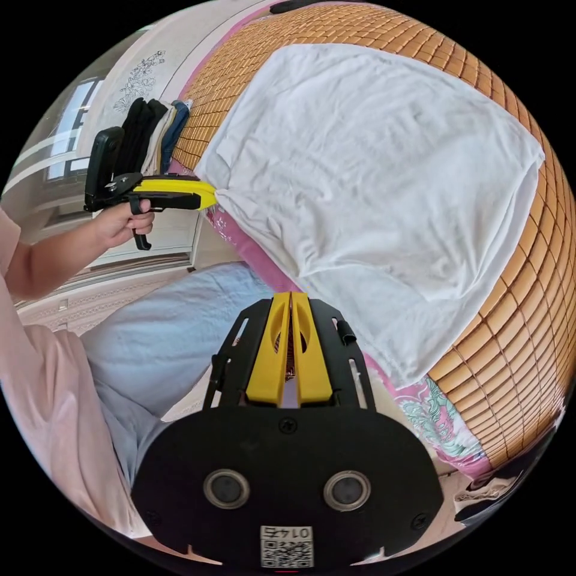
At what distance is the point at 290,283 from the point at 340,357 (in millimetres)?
128

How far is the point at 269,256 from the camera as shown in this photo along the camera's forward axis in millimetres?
200

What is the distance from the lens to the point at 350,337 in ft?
0.261

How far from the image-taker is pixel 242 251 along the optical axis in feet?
0.786

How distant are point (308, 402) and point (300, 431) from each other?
16mm

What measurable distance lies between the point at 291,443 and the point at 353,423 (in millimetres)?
21

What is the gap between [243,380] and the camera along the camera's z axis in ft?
0.205

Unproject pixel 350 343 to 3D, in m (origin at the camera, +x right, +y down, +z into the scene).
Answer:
(0.032, 0.024, 0.078)

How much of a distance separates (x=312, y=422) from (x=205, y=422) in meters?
0.035

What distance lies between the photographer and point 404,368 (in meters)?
0.126

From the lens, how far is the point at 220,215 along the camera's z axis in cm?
24.6

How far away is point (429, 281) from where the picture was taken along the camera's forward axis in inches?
3.98

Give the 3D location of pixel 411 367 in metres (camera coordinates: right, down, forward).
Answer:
(0.116, 0.068, 0.121)

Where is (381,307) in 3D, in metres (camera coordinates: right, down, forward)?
(0.083, 0.012, 0.133)

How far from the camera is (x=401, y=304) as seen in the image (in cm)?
12.2

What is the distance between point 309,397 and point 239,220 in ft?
0.729

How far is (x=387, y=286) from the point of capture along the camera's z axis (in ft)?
0.420
